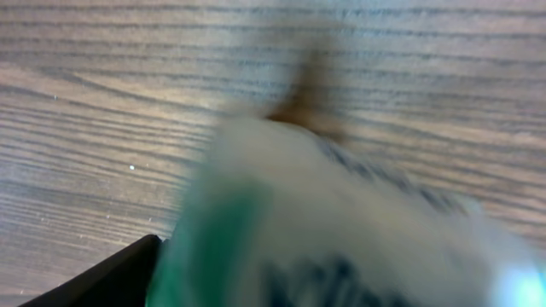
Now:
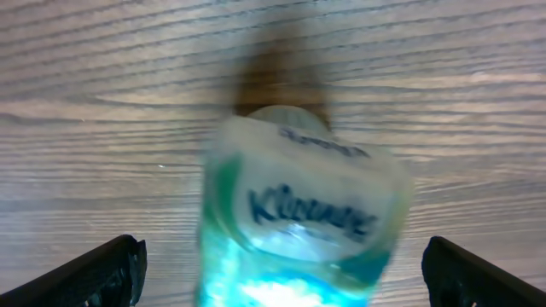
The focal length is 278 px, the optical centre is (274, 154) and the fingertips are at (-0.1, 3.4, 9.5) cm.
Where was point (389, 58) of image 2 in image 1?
[419, 95]
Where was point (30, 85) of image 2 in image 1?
[4, 46]
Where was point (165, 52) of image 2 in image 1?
[161, 38]
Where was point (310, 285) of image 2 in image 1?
out of view
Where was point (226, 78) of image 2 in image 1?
[226, 81]
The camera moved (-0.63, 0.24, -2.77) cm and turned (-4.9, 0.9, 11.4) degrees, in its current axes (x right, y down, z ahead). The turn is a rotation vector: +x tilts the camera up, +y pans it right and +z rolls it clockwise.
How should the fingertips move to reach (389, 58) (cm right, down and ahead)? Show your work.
Same point in image 1: (419, 95)
Lens distortion: small
With the camera's turn undone = (419, 95) rotated by (4.9, -0.9, -11.4) degrees = (400, 42)
Disparity in y = 42 - 58 = -16 px
Pixels from centre = 42 - 154 = -112 px
Depth = (focal length × move down - pixels from centre × move ahead) / disparity = (278 × 0.24 - (-112) × (-2.77)) / (-16) = (66.72 - 310.24) / (-16) = -243.52 / (-16) = 15.2 cm
Right of the camera = (x - centre x) × depth / focal length = (389 - 274) × 15.2 / 278 = 6.3 cm
Down from the camera = (y - centre y) × depth / focal length = (58 - 154) × 15.2 / 278 = -5.2 cm
Offset = (right, down, depth) - fingertips = (6.3, -5.2, 15.2) - (-0.1, 3.4, 9.5) = (6.4, -8.6, 5.7) cm
Between the fingers? no
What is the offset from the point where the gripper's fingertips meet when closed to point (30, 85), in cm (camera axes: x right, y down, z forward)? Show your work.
Same point in image 1: (4, 46)
Lens distortion: small
With the camera's turn undone = (4, 46) rotated by (4.9, -0.9, -11.4) degrees = (-32, 75)
Disparity in x = -32 - 30 = -62 px
Pixels from centre = -32 - 274 = -306 px
Depth = (focal length × move right - pixels from centre × move ahead) / disparity = (278 × (-0.63) - (-306) × (-2.77)) / (-62) = (-175.14 - 847.62) / (-62) = -1022.76 / (-62) = 16.5 cm
Right of the camera ≈ -14.7 cm
Down from the camera ≈ -4.1 cm
Offset = (right, down, depth) - fingertips = (-14.7, -4.1, 16.5) - (-0.1, 3.4, 9.5) = (-14.6, -7.5, 7.0) cm
Between the fingers? no
